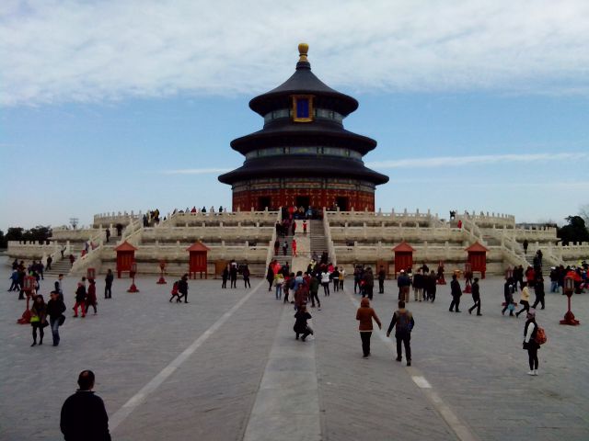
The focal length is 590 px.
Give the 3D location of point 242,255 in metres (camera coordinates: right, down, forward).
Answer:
(-3.26, 2.22, 36.97)

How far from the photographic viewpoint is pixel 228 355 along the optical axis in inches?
547

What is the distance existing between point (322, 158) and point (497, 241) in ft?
74.4

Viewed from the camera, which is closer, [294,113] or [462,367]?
[462,367]

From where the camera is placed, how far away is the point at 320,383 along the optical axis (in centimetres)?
1077

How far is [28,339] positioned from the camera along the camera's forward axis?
54.1 feet

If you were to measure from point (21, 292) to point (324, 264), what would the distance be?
1452cm

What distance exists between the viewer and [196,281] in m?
34.6

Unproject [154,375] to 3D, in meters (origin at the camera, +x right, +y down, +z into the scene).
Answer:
(-2.93, 3.24, 12.30)

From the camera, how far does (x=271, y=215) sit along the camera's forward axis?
4697 centimetres

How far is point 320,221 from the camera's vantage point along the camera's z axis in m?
46.0

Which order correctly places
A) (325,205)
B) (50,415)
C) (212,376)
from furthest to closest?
(325,205), (212,376), (50,415)

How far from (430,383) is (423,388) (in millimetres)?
414

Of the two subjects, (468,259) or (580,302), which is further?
(468,259)

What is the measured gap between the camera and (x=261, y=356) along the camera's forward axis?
13492mm

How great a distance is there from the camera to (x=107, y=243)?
42.7 metres

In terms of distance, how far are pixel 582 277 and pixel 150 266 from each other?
2556 centimetres

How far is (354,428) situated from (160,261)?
102 feet

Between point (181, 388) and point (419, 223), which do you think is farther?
point (419, 223)

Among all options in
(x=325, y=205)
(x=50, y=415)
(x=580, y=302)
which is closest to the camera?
(x=50, y=415)

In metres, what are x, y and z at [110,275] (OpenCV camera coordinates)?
(-8.09, 2.41, 25.97)

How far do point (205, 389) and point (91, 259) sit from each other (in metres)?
30.6

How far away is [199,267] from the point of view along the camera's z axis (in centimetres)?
3578
